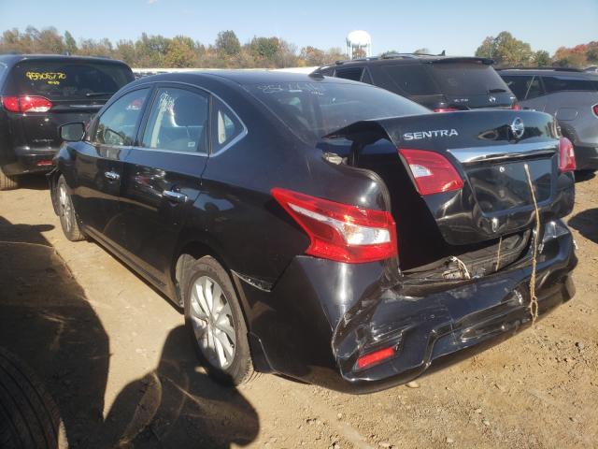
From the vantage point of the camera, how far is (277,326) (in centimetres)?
202

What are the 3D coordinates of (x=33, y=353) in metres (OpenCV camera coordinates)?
(-1.65, 0.80, 2.85)

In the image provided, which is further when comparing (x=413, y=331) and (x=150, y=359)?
(x=150, y=359)

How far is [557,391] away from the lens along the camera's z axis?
248cm

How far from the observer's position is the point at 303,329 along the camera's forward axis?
191cm

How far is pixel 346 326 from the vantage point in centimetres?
184

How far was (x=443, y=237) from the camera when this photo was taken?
6.52ft

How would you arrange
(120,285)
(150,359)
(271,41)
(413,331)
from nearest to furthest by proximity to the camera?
(413,331) < (150,359) < (120,285) < (271,41)

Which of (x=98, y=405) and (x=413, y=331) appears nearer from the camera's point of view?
(x=413, y=331)

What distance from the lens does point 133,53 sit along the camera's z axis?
72.0 m

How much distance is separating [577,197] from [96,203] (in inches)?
234

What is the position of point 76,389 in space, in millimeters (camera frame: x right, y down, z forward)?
(-1226, 907, 2525)

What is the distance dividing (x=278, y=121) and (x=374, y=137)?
0.51 meters

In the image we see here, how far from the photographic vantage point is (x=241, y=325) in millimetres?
2297

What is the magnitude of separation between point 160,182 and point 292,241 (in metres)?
1.20

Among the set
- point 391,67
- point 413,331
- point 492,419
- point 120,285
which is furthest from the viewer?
point 391,67

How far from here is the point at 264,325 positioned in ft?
6.85

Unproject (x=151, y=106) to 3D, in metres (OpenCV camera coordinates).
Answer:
(-1.01, -0.81, 3.14)

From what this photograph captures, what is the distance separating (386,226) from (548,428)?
4.37 feet

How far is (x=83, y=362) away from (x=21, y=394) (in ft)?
3.82

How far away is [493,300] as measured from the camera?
7.00 feet

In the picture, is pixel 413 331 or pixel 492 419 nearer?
pixel 413 331

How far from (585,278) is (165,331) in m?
3.37
